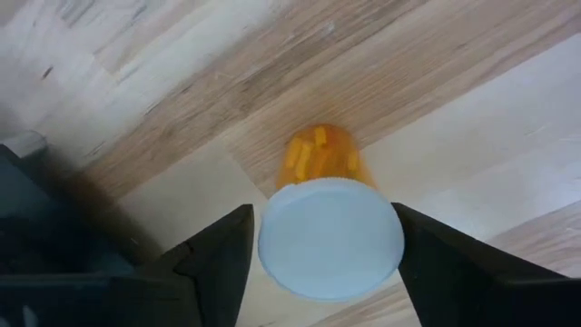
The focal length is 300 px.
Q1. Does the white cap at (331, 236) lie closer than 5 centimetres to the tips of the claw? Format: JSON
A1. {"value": true}

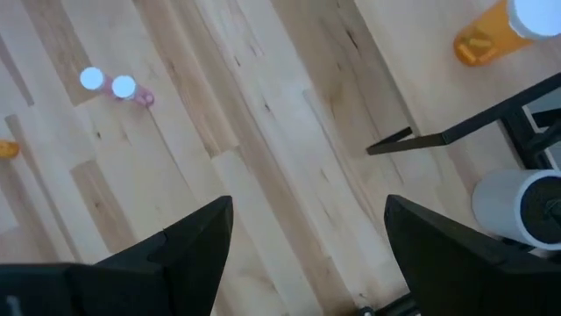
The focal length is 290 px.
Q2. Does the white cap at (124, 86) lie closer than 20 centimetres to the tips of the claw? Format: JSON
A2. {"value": false}

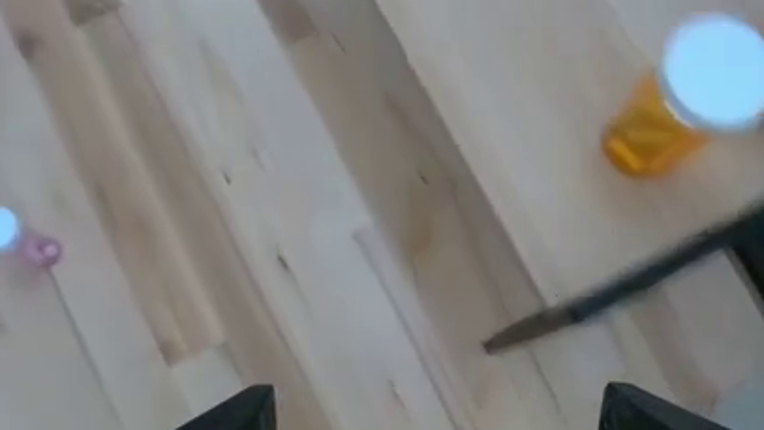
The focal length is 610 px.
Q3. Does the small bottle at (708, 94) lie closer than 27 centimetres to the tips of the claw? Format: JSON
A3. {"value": true}

